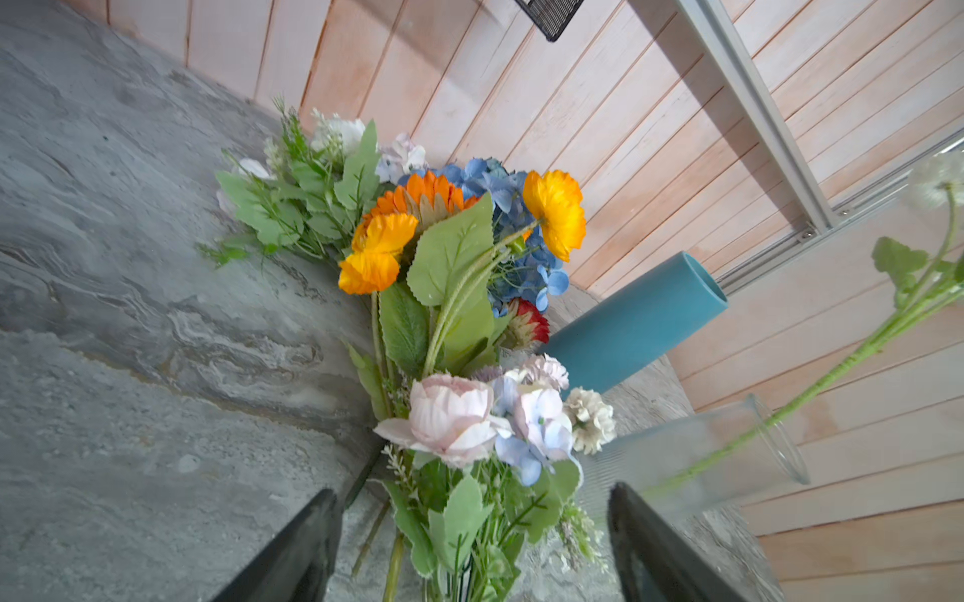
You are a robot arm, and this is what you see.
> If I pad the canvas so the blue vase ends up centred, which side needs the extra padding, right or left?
Right
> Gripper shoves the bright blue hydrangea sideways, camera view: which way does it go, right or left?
Right
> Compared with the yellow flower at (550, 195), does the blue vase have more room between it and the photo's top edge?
Yes
